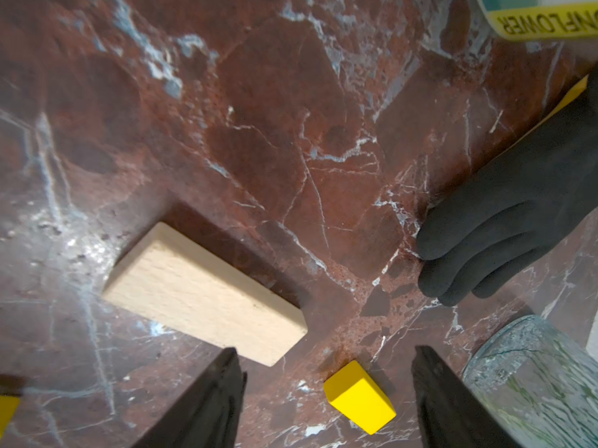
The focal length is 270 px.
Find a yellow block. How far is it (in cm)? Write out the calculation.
Location: (356, 396)
Edges: (343, 413), (376, 384)
Span in the image = √((376 - 343)² + (413 - 384)²) = 44 px
Real span ≈ 3.2 cm
Distance = focal length · real span / span in the image = 270 · 3.2 / 44 = 19.6 cm
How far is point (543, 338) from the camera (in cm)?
27.4
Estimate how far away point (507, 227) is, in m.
0.16
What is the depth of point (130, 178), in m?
0.10
